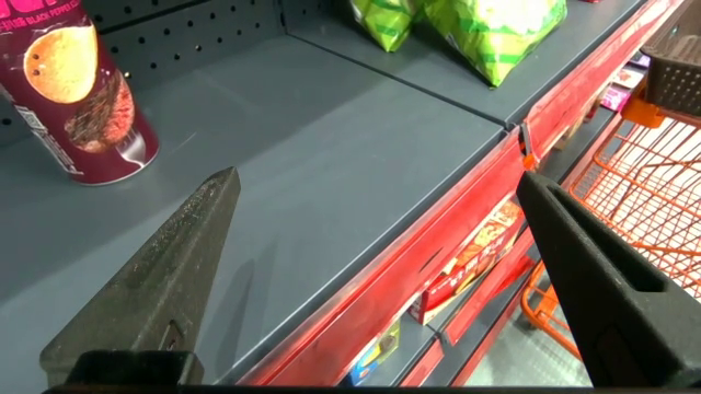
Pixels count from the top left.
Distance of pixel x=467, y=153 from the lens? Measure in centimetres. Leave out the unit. 25
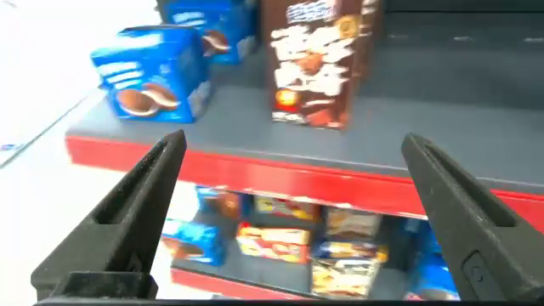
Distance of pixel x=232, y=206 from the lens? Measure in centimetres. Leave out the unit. 64
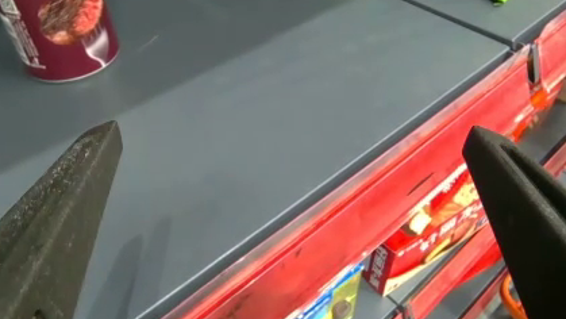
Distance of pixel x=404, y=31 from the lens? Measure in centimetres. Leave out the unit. 31
